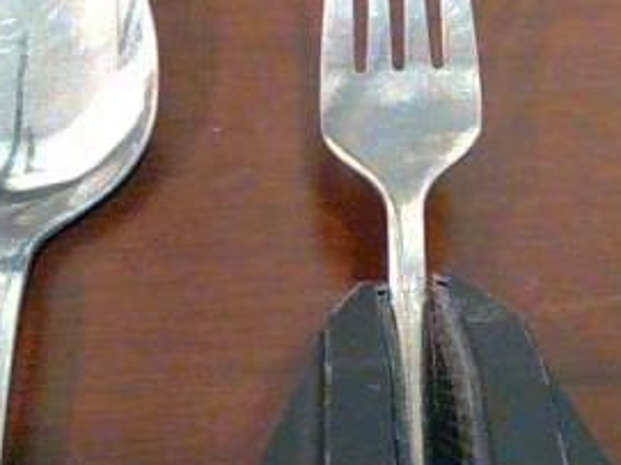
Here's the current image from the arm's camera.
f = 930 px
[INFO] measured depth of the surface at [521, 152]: 14 centimetres
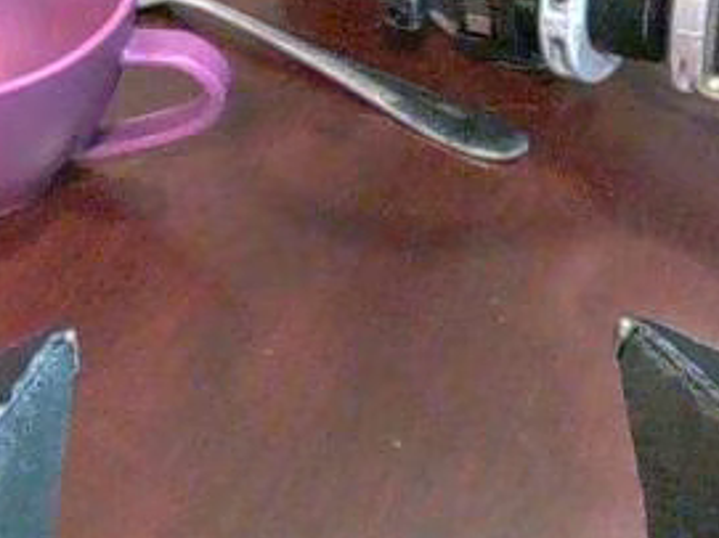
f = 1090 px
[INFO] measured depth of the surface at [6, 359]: 9 centimetres
